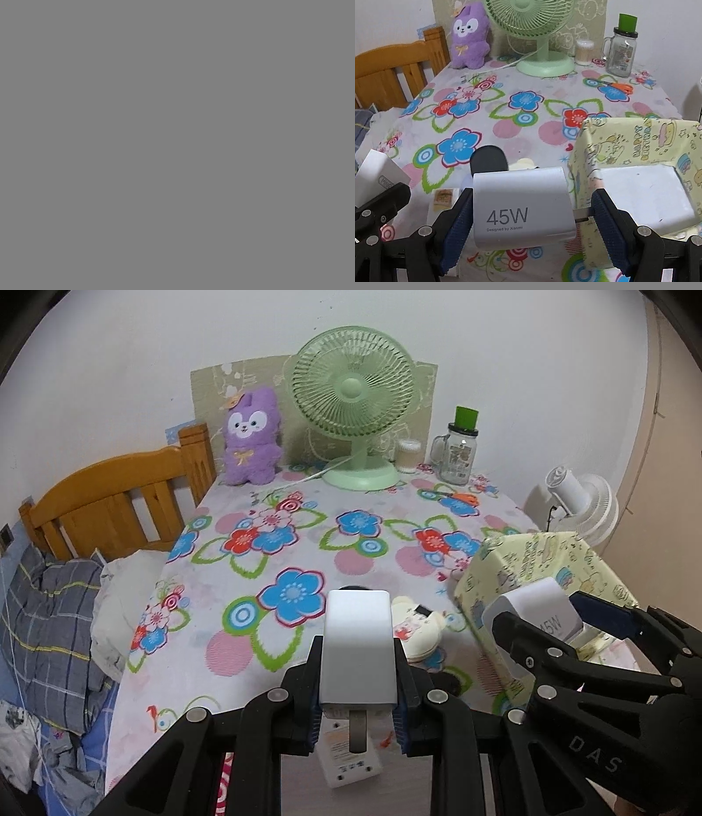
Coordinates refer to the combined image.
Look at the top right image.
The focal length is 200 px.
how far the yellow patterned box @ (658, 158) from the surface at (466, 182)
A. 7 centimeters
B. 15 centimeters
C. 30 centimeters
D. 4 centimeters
C. 30 centimeters

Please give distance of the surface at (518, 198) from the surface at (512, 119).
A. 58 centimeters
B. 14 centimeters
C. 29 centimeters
C. 29 centimeters

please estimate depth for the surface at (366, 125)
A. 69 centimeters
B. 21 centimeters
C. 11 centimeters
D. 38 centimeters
A. 69 centimeters

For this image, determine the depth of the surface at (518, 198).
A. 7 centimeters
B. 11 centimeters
B. 11 centimeters

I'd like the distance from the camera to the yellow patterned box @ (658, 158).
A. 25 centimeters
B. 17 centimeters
A. 25 centimeters

